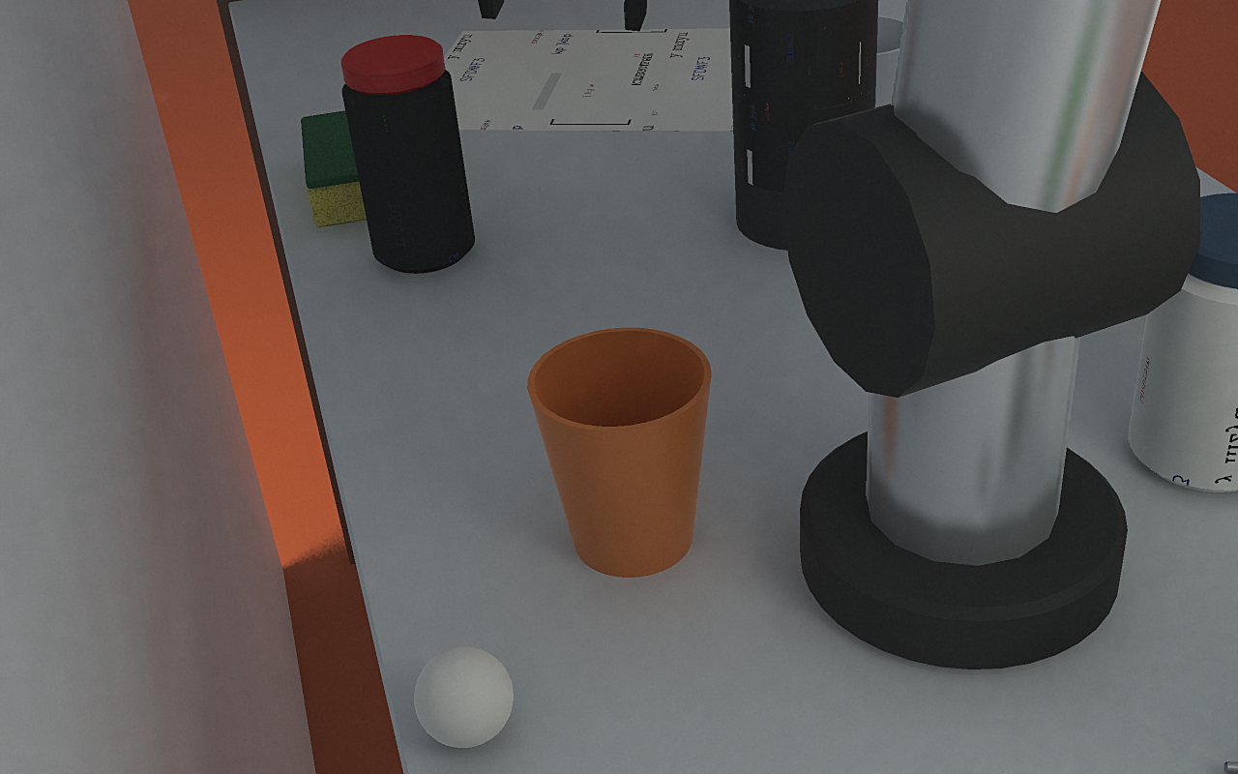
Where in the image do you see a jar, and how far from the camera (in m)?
(407, 153), 0.857 m

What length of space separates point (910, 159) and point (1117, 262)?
3.48 inches

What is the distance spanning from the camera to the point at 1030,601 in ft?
1.886

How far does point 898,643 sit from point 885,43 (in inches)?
21.82

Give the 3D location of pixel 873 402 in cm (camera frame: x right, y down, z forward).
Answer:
(10.6, 0.7, 59.2)

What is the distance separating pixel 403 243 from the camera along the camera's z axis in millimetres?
891

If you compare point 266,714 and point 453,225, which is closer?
point 453,225

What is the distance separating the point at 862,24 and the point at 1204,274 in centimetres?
28.6

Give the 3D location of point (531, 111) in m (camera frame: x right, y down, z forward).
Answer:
(-0.068, -0.214, 1.110)

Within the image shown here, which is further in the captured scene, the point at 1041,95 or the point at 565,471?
the point at 565,471

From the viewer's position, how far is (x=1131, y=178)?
51.0cm

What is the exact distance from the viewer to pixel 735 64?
860mm

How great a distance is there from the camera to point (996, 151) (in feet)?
1.584

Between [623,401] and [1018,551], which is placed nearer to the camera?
[1018,551]

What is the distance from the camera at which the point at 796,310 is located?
839 mm

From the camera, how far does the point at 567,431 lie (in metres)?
0.604

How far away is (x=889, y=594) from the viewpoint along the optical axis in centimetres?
58.6

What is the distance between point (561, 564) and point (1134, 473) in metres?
0.281
